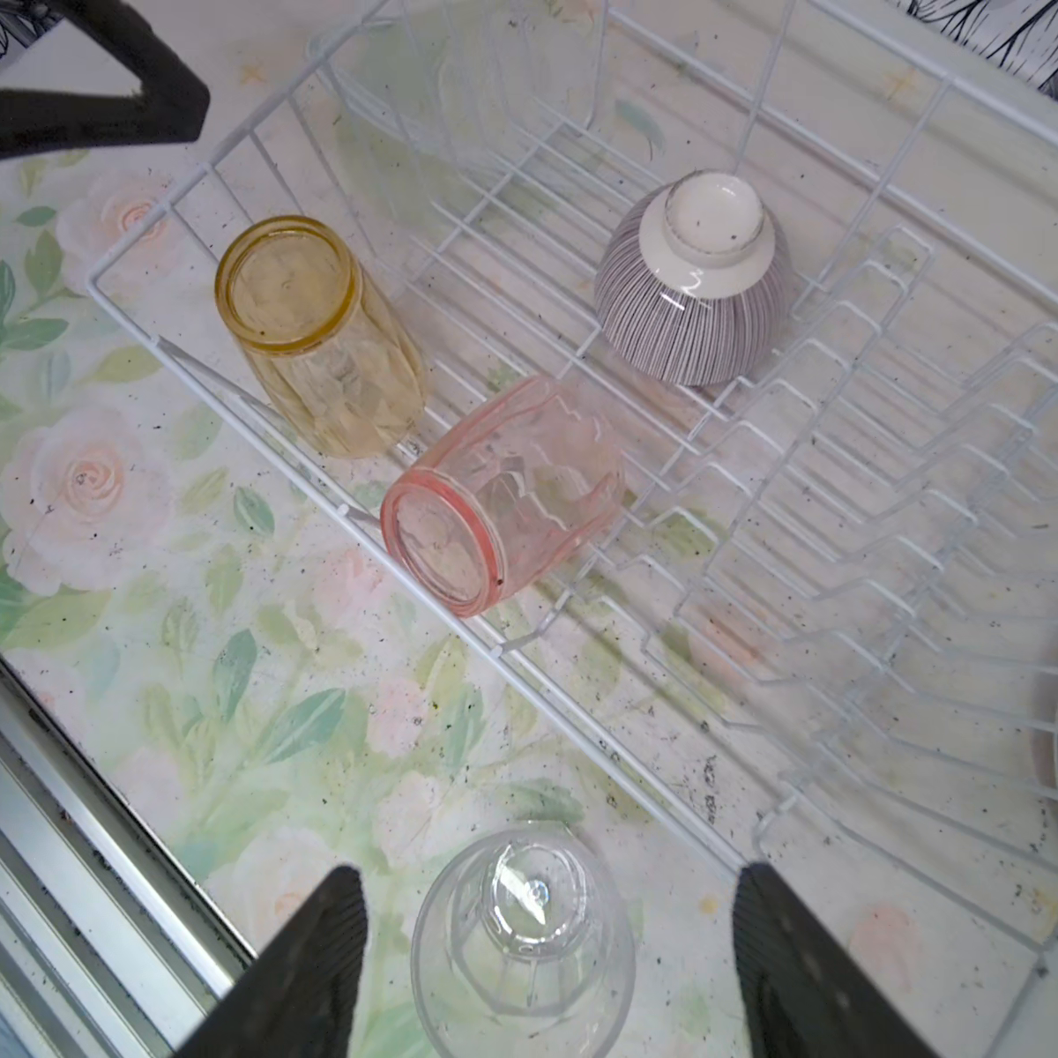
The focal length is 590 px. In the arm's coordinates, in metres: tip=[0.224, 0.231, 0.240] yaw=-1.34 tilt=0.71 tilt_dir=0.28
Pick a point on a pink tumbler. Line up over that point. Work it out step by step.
Pink tumbler: pixel (516, 487)
Going straight down, the gripper lands at: (563, 772)
Gap right in the image ≈ -0.016 m
Gap up in the image ≈ 0.111 m
Image right, in the arm's axes = (cos(yaw), sin(yaw)) = (cos(-1.34), sin(-1.34)) = (0.229, -0.973)
Image up, in the arm's axes = (-sin(yaw), cos(yaw)) = (0.973, 0.229)
Move = gap right · image right + gap up · image up = -0.016 · (0.229, -0.973) + 0.111 · (0.973, 0.229) = (0.104, 0.041) m
Goal = tip + move = (0.224, 0.231) + (0.104, 0.041) = (0.328, 0.272) m
Distance to move = √(0.104² + 0.041²) = 0.112 m
Lined up to begin with (within 0.02 m)? 0.112 ≥ 0.02, so no
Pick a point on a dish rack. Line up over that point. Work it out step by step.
Dish rack: pixel (904, 509)
Going straight down, the gripper lands at: (563, 772)
Gap right in the image ≈ 0.201 m
Gap up in the image ≈ 0.135 m
Image right, in the arm's axes = (cos(yaw), sin(yaw)) = (cos(-1.34), sin(-1.34)) = (0.229, -0.973)
Image up, in the arm's axes = (-sin(yaw), cos(yaw)) = (0.973, 0.229)
Move = gap right · image right + gap up · image up = 0.201 · (0.229, -0.973) + 0.135 · (0.973, 0.229) = (0.177, -0.165) m
Goal = tip + move = (0.224, 0.231) + (0.177, -0.165) = (0.401, 0.066) m
Distance to move = √(0.177² + (-0.165)²) = 0.242 m
Lined up to begin with (within 0.02 m)? 0.242 ≥ 0.02, so no
